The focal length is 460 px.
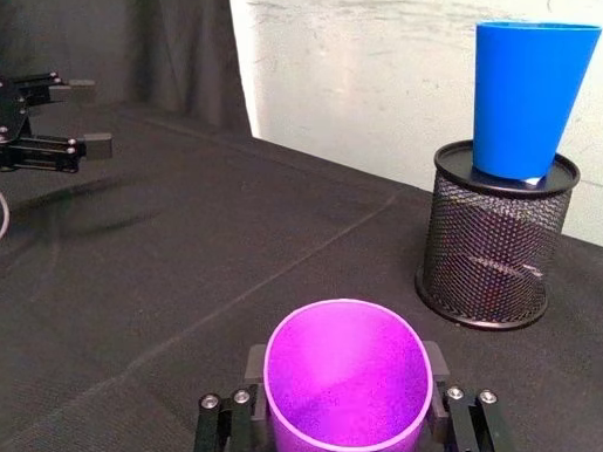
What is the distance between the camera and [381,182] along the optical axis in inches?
19.50

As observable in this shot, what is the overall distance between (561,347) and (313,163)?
342mm

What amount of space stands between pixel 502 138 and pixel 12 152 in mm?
314

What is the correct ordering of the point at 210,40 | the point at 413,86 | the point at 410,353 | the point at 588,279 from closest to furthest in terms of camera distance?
the point at 410,353, the point at 588,279, the point at 413,86, the point at 210,40

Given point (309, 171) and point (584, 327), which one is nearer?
point (584, 327)

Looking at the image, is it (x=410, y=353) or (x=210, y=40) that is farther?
(x=210, y=40)

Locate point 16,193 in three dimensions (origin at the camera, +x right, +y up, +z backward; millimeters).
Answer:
(-295, 34, -479)

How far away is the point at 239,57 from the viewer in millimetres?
998

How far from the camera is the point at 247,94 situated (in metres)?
1.027

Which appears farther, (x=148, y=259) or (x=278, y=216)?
(x=278, y=216)

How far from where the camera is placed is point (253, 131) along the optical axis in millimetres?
1065

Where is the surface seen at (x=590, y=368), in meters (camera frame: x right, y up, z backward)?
(0.165, -0.081, -0.260)

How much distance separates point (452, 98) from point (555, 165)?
1.493 feet

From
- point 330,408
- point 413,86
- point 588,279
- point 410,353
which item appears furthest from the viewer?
point 413,86

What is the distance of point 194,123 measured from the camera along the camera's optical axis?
0.699 meters

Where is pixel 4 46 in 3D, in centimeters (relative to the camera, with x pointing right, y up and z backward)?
(-47.1, 28.5, -72.3)

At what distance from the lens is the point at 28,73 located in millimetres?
759

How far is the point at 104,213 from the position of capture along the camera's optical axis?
17.23 inches

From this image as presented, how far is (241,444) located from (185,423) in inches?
4.76

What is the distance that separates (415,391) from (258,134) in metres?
0.967

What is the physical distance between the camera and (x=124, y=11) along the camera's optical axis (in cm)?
79.7

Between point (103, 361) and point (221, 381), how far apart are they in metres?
0.073

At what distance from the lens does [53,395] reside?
0.821 feet
